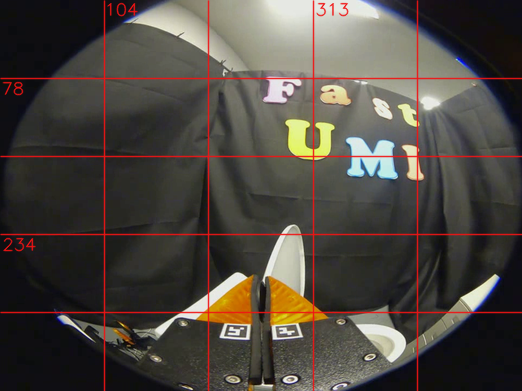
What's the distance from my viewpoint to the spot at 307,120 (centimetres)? roughly 110.3 cm
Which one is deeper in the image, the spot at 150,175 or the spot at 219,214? the spot at 219,214
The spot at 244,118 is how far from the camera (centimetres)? roughly 112.8 cm
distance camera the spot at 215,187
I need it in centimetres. roughly 106.2 cm
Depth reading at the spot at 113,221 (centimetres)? roughly 54.5 cm
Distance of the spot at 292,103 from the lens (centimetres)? roughly 113.1 cm
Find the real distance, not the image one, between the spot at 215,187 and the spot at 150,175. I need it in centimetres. roughly 42.1 cm
